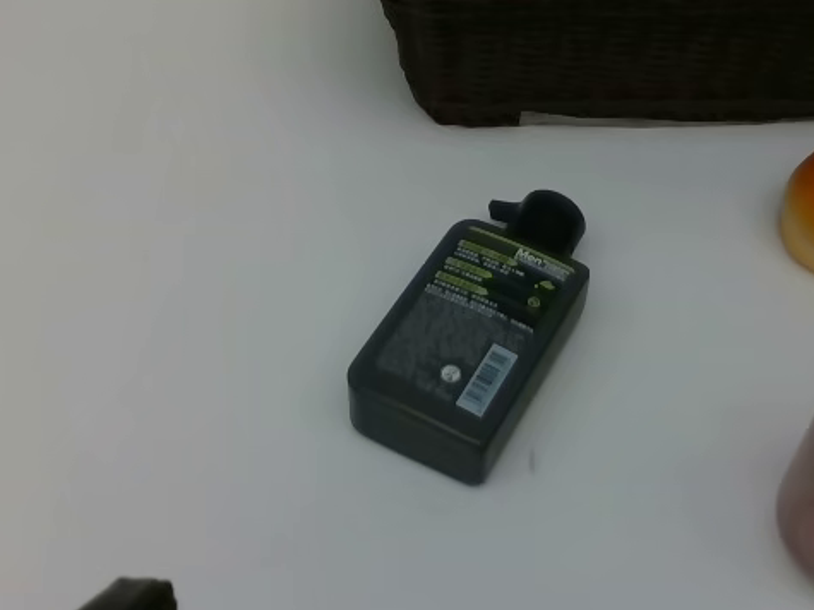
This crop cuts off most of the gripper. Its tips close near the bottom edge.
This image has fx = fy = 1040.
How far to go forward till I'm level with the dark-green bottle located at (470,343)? 273 millimeters
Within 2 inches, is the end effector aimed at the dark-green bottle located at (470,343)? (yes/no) no
